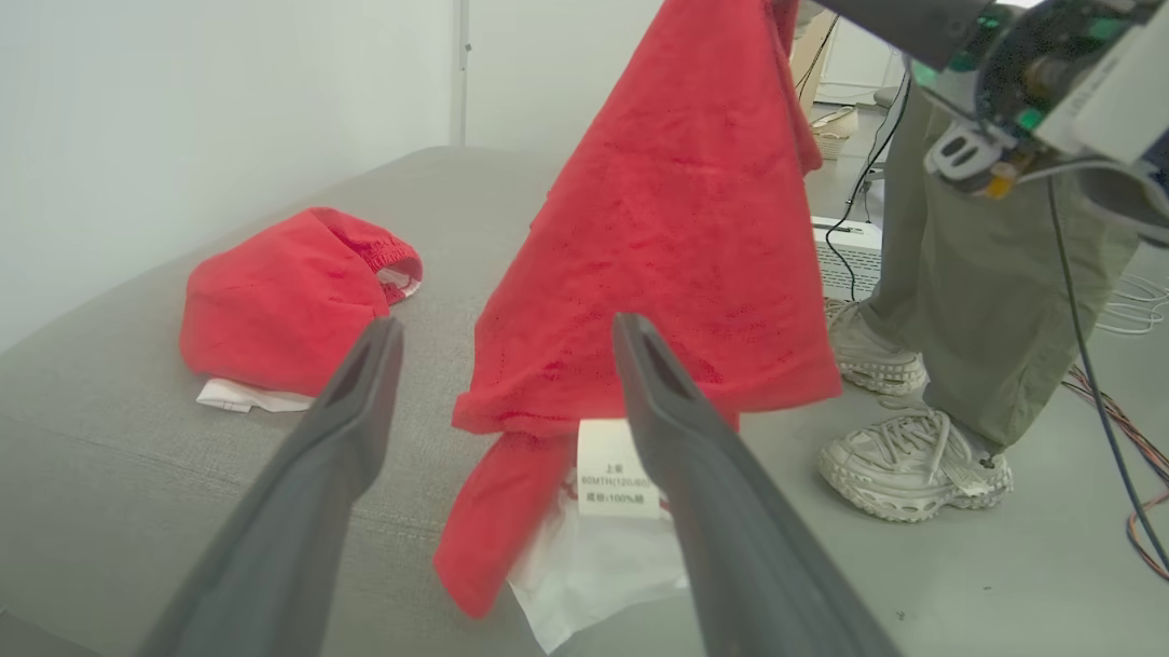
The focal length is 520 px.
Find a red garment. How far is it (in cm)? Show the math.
Pixel: (672, 232)
Edge pixels: (537, 214), (839, 390)
Apparent span = √((839 − 537)² + (390 − 214)²) = 350 px
Physical span ≈ 12.8 cm
Depth = focal length × physical span ÷ apparent span = 520 × 12.8 ÷ 350 = 19.0 cm
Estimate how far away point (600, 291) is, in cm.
19.7
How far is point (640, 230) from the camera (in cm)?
19.2
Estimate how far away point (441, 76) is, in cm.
154.5
